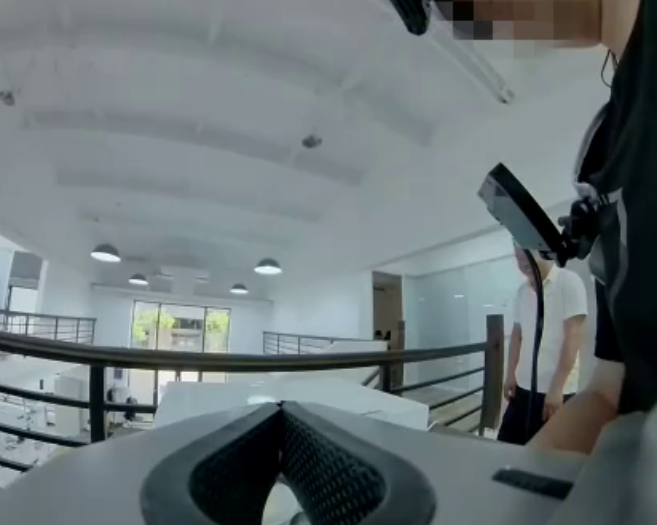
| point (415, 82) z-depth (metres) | 2.55 |
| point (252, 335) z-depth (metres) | 7.23 |
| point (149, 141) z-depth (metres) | 2.99 |
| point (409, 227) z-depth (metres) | 3.77 |
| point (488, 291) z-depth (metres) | 4.56 |
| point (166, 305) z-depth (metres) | 6.20 |
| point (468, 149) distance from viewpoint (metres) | 2.99 |
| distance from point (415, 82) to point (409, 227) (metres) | 2.01 |
